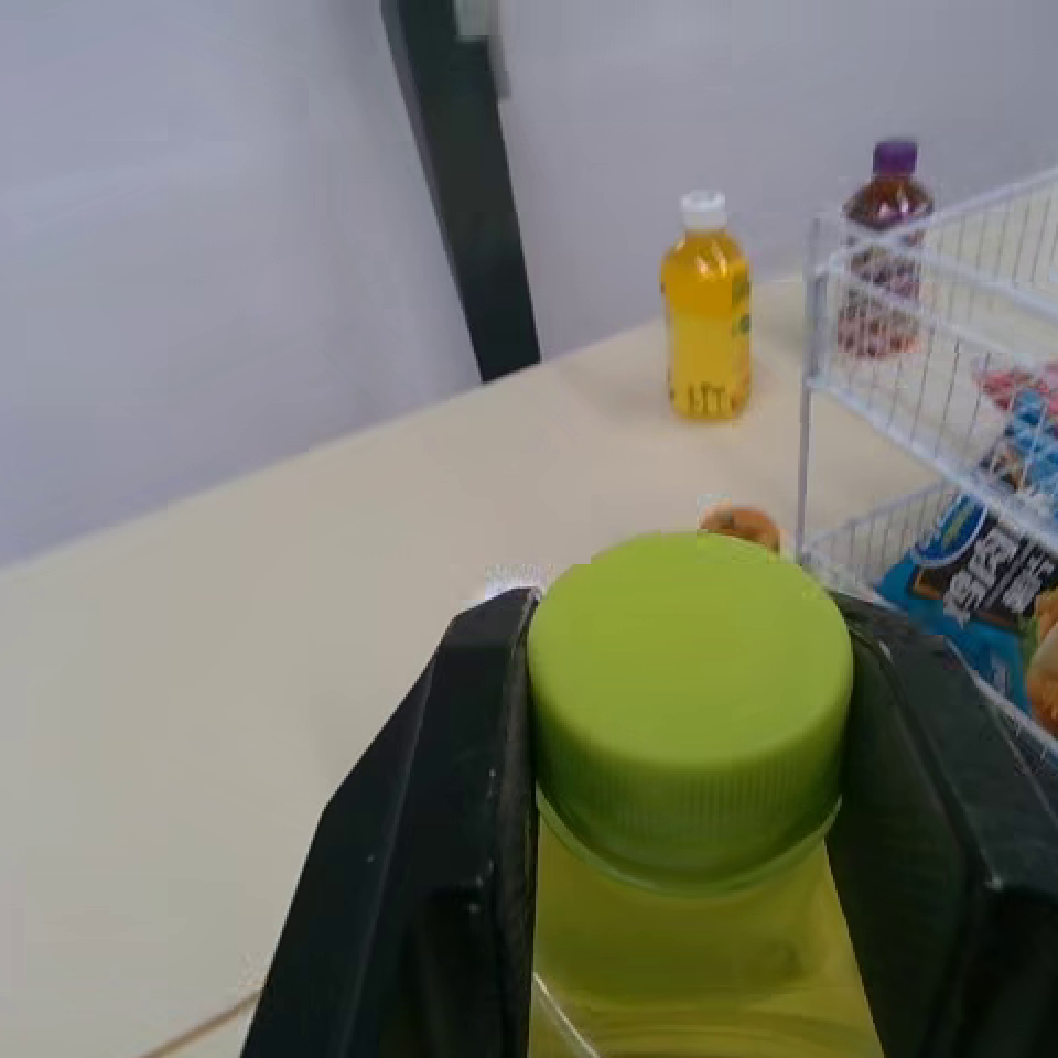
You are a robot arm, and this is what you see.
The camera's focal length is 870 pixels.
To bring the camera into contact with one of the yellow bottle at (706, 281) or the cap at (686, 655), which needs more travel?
the yellow bottle
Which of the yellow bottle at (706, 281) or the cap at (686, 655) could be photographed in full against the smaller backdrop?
the cap
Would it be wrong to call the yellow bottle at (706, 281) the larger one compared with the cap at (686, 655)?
no
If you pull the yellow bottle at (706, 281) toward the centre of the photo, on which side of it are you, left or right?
left
